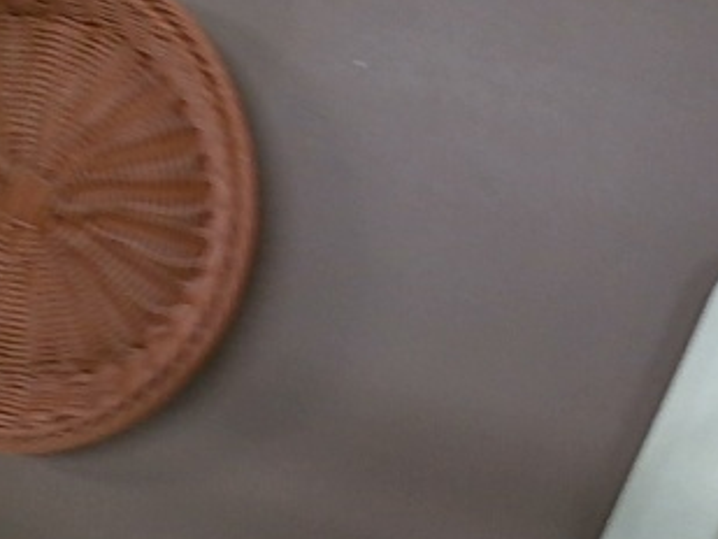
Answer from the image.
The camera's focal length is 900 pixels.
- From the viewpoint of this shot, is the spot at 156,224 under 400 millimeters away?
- No
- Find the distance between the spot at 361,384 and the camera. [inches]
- 21.5 inches
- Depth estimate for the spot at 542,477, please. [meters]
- 0.534 meters
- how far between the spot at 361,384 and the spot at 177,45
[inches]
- 8.6 inches
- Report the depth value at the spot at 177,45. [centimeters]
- 49.4 centimeters
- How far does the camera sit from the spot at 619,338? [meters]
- 0.526 meters
